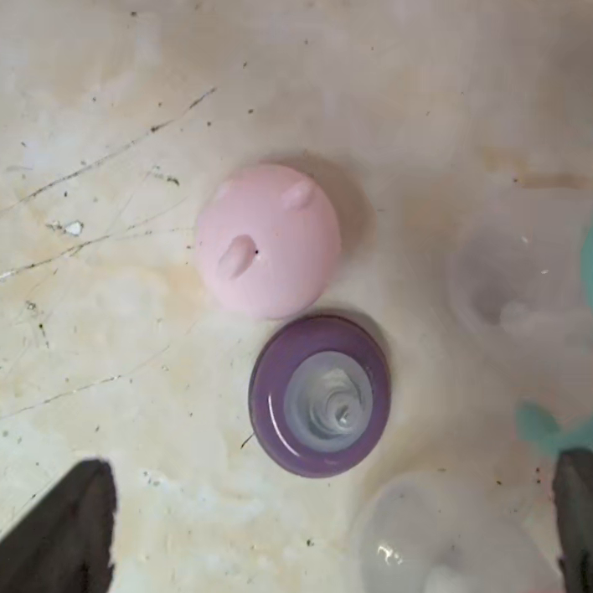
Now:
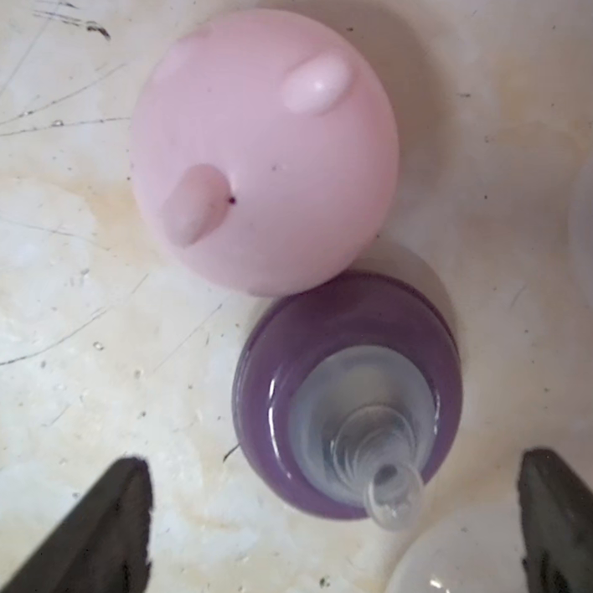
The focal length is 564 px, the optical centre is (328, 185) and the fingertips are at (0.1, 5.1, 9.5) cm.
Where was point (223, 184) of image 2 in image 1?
[252, 244]
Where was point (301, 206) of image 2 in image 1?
[290, 258]
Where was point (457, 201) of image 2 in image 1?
[381, 272]
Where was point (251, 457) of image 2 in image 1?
[260, 442]
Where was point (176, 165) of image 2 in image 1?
[228, 236]
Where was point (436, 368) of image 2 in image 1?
[374, 371]
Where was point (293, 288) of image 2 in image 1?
[287, 313]
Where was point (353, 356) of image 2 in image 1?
[324, 359]
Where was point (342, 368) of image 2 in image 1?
[315, 367]
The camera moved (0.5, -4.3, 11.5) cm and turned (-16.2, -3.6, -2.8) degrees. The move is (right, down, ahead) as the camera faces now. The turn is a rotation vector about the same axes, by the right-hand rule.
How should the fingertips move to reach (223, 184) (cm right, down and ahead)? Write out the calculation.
In image 1: (252, 244)
Lens distortion: small
With the camera's turn undone = (252, 244) rotated by (16.2, 3.6, 2.8) degrees = (289, 80)
Parallax in y = 80 - 184 = -104 px
Pixels from centre = 80 - 185 = -105 px
Depth = (focal length × move down - pixels from centre × move ahead) / parallax = (564 × (-4.3) - (-105) × 11.5) / (-104) = (-2425.2 - (-1207.5)) / (-104) = -1217.7 / (-104) = 11.7 cm
Right of the camera = (x - centre x) × depth / focal length = (223 - 328) × 11.7 / 564 = -2.2 cm
Down from the camera = (y - centre y) × depth / focal length = (184 - 185) × 11.7 / 564 = 0.0 cm
From the fingertips = (right, down, depth) - fingertips = (-2.2, 0.0, 11.7) - (0.1, 5.1, 9.5) = (-2.3, -5.1, 2.2) cm
Would closing now pinch that exact spot? no
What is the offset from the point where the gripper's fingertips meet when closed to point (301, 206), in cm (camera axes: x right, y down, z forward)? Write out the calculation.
In image 1: (290, 258)
Lens distortion: small
With the camera's turn undone = (290, 258) rotated by (16.2, 3.6, 2.8) degrees = (326, 96)
Parallax in y = 96 - 206 = -110 px
Pixels from centre = 96 - 185 = -89 px
Depth = (focal length × move down - pixels from centre × move ahead) / parallax = (564 × (-4.3) - (-89) × 11.5) / (-110) = (-2425.2 - (-1023.5)) / (-110) = -1401.7 / (-110) = 12.7 cm
Right of the camera = (x - centre x) × depth / focal length = (301 - 328) × 12.7 / 564 = -0.6 cm
Down from the camera = (y - centre y) × depth / focal length = (206 - 185) × 12.7 / 564 = 0.5 cm
From the fingertips = (right, down, depth) - fingertips = (-0.6, 0.5, 12.7) - (0.1, 5.1, 9.5) = (-0.7, -4.6, 3.2) cm
Would closing now pinch that exact spot? no
